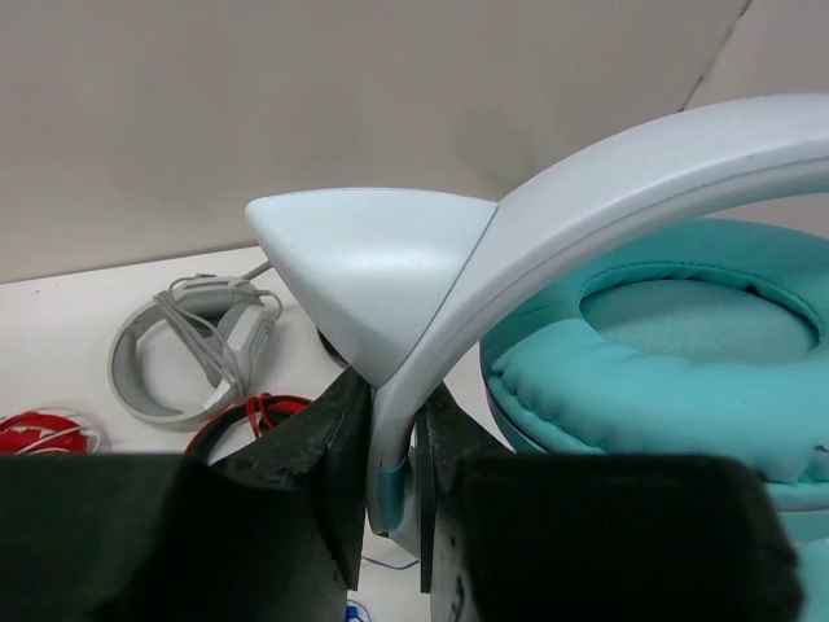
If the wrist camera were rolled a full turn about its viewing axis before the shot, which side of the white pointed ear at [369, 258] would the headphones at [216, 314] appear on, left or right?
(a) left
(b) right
a
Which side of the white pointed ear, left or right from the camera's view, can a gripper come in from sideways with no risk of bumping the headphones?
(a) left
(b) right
b
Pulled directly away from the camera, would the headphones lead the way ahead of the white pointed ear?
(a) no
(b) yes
b
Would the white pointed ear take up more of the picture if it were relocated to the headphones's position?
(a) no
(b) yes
a
